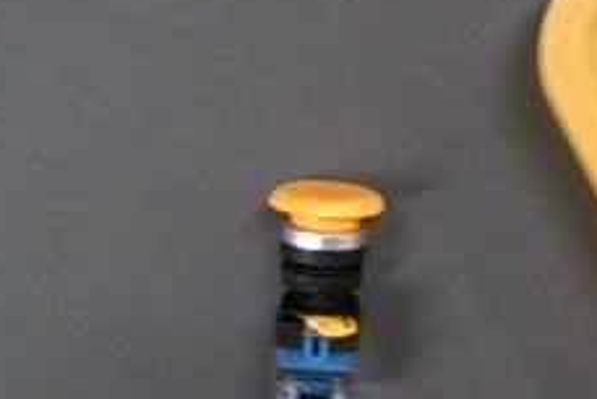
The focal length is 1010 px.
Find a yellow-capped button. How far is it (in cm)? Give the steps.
Position in the image: (329, 207)
Opposite edges: (272, 207), (384, 207)
Size in pixels = 384 - 272 = 112 px
Actual size ≈ 3.8 cm
Distance = focal length × actual size / size in pixels = 1010 × 3.8 / 112 = 34.3 cm
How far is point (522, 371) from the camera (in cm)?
38.2
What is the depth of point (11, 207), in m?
0.362
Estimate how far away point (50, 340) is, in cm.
37.4
